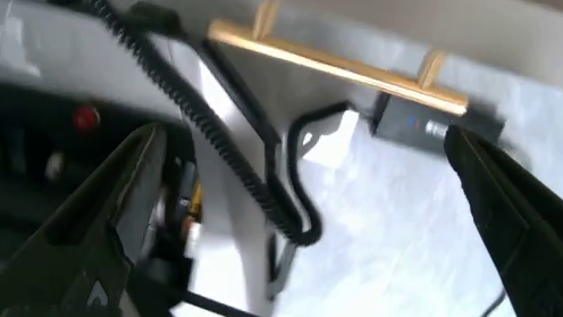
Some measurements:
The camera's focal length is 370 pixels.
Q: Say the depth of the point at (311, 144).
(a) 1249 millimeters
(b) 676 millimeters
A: b
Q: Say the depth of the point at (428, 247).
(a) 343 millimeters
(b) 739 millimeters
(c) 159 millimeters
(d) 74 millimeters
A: b
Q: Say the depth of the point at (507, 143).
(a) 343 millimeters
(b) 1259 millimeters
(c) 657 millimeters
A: c
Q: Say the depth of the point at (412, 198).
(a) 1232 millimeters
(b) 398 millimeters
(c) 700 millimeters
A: c
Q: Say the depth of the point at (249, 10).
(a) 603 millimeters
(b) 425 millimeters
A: a
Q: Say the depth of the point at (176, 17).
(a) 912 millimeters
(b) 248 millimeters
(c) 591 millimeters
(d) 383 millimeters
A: c
